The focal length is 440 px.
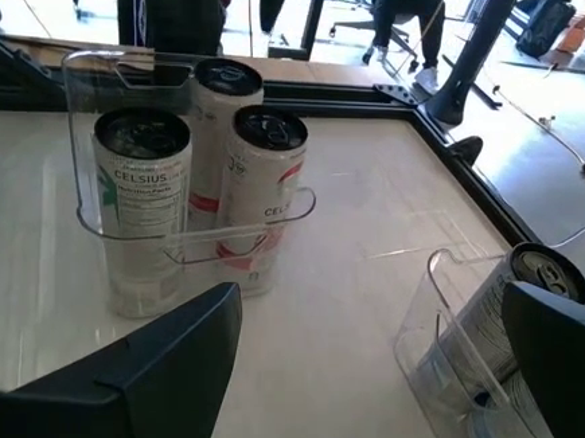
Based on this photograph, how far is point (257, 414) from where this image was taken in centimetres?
32.5

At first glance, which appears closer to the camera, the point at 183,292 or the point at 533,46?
the point at 183,292

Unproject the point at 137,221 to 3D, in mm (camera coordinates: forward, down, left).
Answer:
(286, 1, 97)

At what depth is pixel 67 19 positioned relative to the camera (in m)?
2.43

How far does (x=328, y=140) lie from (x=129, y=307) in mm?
368

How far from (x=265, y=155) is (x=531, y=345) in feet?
0.76

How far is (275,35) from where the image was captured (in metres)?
2.91

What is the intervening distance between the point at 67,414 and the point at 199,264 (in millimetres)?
301

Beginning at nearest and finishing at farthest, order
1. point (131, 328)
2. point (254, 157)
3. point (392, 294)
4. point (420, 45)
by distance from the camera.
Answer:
1. point (254, 157)
2. point (131, 328)
3. point (392, 294)
4. point (420, 45)

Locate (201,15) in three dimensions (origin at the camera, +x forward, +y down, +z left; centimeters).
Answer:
(49.4, -22.4, 9.9)

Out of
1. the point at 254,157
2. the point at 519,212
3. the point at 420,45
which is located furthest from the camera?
the point at 420,45

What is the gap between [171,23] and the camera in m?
0.49

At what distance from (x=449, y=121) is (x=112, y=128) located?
2825 millimetres

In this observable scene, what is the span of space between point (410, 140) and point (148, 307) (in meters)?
0.48

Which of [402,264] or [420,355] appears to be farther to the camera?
[402,264]

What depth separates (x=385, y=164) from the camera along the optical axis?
60.7 cm

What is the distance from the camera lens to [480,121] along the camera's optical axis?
284.3cm

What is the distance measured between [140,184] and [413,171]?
43.1 cm

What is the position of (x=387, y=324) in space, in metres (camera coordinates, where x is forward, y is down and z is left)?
(0.408, 0.101, -0.092)

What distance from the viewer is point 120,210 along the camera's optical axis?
0.28m

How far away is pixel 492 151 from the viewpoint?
2570 mm

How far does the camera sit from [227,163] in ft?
1.03

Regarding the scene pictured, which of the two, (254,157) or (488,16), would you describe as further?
(488,16)
